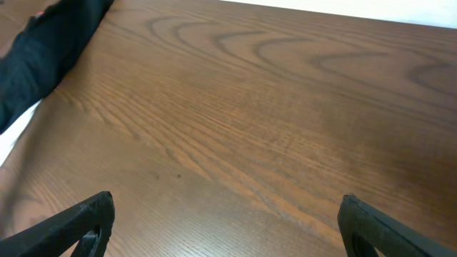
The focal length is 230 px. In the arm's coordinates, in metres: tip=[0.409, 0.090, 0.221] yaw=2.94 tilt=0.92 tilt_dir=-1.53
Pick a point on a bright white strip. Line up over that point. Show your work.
Bright white strip: at (433, 13)
Where the gripper would land: (282, 231)
Error right in the image ~ 0.244 m
Error up in the image ~ 0.284 m
Image right, in the arm's axes = (cos(yaw), sin(yaw)) = (cos(2.94), sin(2.94)) = (-0.980, 0.200)
Image up, in the arm's axes = (-sin(yaw), cos(yaw)) = (-0.200, -0.980)
Move = error right * image right + error up * image up = 0.244 * (-0.980, 0.200) + 0.284 * (-0.200, -0.980) = (-0.296, -0.230) m
Goal = tip + move = (0.409, 0.090) + (-0.296, -0.230) = (0.113, -0.140) m
Length of the move = sqrt((-0.296)**2 + (-0.230)**2) = 0.375 m
Lined up before moving (within 0.02 m)? 0.375 >= 0.02, so no
